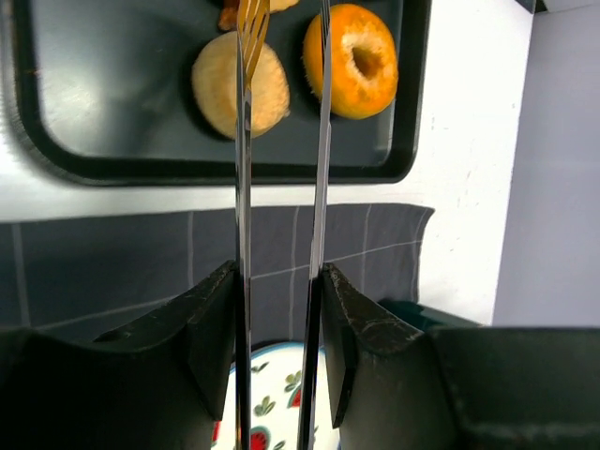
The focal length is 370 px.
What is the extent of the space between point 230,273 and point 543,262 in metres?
0.711

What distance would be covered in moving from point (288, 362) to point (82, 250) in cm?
19.9

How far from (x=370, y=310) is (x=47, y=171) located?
0.633 feet

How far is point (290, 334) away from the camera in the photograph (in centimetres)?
33.8

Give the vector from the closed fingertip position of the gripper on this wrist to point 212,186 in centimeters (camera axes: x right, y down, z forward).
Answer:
(-5.2, -4.7, 11.3)

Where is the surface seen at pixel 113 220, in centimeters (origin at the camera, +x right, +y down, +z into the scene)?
(-10.9, -0.5, 22.4)

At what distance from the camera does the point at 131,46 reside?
0.215m

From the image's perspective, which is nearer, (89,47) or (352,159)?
(89,47)

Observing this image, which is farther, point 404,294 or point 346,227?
point 404,294

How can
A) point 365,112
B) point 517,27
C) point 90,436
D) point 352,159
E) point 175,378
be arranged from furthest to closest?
point 517,27 → point 352,159 → point 365,112 → point 175,378 → point 90,436

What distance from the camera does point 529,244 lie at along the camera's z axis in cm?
67.1

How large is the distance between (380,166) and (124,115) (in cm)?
25.3

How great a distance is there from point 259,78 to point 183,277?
5.65 inches

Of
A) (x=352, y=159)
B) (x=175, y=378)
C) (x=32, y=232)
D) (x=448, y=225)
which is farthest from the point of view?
(x=448, y=225)

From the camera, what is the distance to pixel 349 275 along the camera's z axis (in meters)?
0.379

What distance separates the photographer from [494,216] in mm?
604

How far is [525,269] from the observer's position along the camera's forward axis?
26.77 inches

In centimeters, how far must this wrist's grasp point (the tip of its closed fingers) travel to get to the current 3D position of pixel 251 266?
15.1

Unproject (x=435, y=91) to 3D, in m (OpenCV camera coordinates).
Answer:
(0.169, -0.162, 0.433)

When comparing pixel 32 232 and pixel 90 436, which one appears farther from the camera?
pixel 32 232

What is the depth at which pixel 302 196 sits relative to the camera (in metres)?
0.321

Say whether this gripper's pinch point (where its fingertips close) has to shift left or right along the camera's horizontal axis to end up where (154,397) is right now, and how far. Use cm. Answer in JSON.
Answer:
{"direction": "left", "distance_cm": 1.8}

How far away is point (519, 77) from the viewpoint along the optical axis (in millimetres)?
581

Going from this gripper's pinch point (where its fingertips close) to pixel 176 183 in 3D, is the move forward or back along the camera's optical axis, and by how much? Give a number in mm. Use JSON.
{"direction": "forward", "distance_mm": 77}

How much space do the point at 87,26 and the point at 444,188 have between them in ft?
1.399

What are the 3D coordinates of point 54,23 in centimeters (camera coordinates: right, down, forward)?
(-12.4, -10.7, 19.0)

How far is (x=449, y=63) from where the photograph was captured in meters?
0.442
